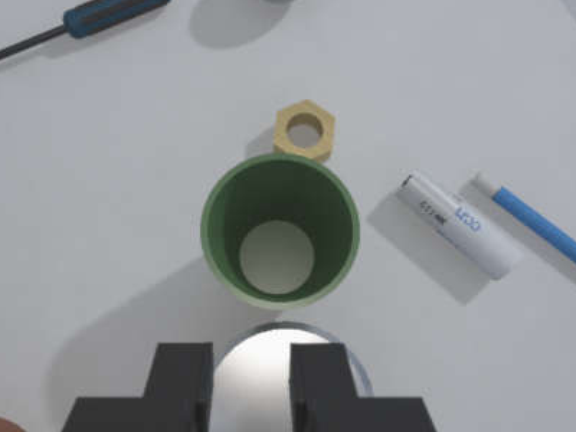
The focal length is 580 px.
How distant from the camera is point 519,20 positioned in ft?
1.161

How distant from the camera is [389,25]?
1.150ft

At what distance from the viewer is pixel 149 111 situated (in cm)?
33.3

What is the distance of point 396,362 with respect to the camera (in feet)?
1.009

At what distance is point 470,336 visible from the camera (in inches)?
12.28

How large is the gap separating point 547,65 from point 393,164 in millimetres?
111

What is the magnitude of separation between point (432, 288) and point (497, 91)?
123 millimetres

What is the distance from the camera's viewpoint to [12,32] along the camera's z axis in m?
0.341

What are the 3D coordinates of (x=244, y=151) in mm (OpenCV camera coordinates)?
(-25, -36, 330)

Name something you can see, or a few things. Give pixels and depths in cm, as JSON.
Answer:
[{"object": "screwdriver", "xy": [92, 18], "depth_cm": 32.7}, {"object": "nut", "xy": [308, 118], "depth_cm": 32.6}, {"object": "can", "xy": [262, 396], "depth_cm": 26.7}, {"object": "battery", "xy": [460, 225], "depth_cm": 30.4}, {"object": "cup", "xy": [280, 231], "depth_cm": 31.7}]

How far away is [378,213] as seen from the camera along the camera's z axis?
325mm

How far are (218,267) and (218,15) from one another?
0.180 meters

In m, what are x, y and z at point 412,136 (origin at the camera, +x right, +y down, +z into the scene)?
(0.071, -0.045, 0.336)

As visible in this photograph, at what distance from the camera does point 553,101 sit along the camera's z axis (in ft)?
1.126
